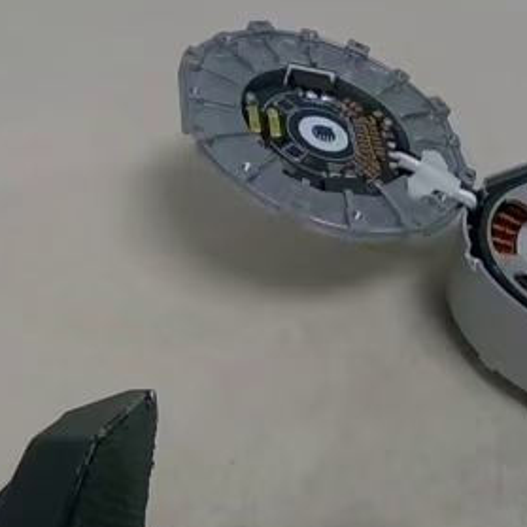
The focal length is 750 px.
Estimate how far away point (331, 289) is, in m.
0.219
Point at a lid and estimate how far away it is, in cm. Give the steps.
Pixel: (295, 112)
Edge pixels: (197, 46), (453, 220)
Apparent span = √((453 - 197)² + (220 - 46)²) = 310 px
Physical span ≈ 9.1 cm
Depth = focal length × physical span / apparent span = 750 × 9.1 / 310 = 22.0 cm
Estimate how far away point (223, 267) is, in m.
0.223
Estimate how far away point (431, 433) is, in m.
0.184
